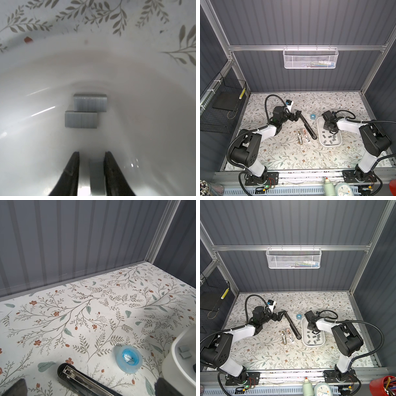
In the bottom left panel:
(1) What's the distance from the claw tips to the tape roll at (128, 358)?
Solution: Roughly 204 mm.
